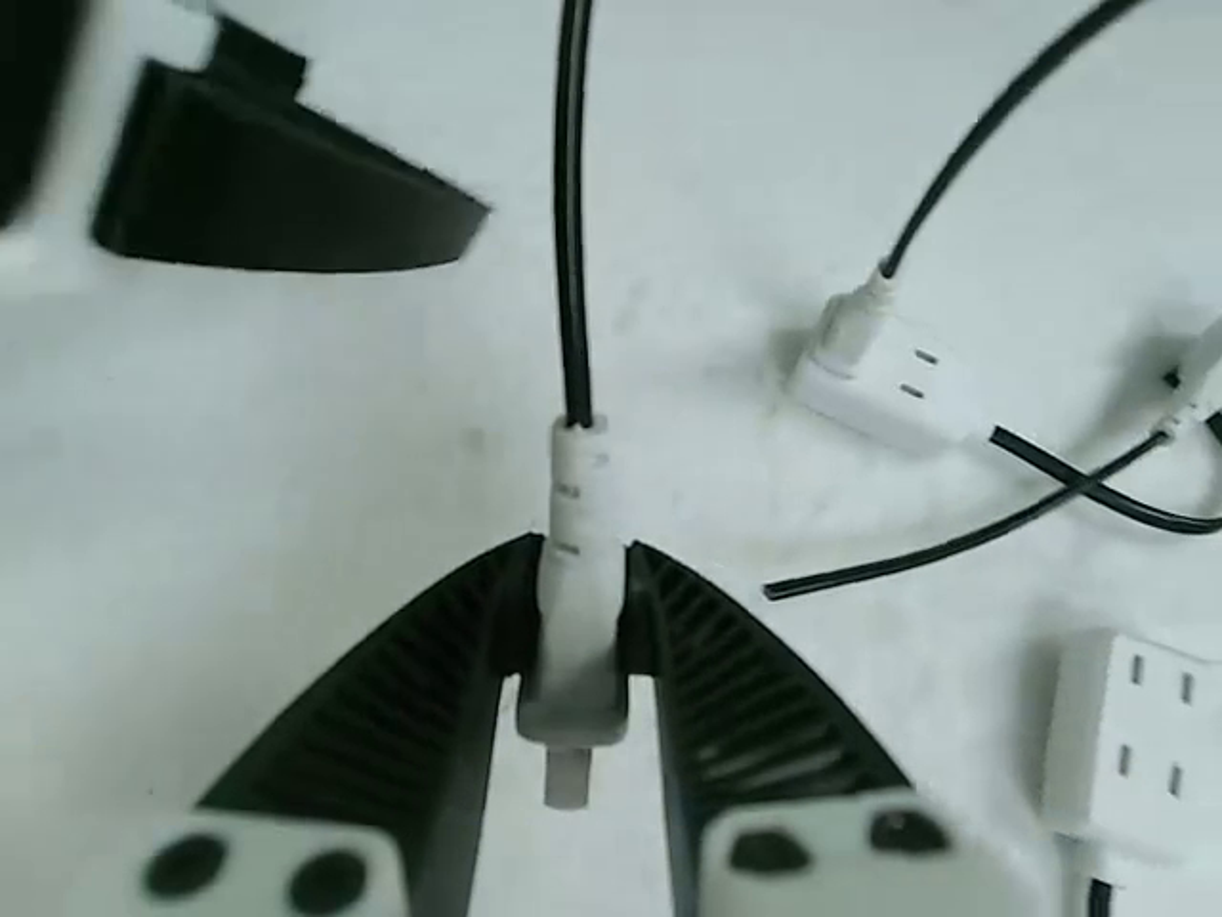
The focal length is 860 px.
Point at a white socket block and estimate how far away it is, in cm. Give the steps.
Location: (1131, 740)
Edge pixels: (1122, 842), (1154, 644)
Size in the image = sqrt((1154 - 1122)**2 + (842 - 644)**2) = 201 px
Actual size ~ 5.0 cm
Distance from the camera = focal length * actual size / size in the image = 860 * 5.0 / 201 = 21.4 cm
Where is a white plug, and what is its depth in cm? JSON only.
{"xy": [571, 614], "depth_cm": 12.1}
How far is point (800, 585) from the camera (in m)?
0.24
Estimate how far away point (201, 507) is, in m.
0.25
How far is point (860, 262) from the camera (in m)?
0.29
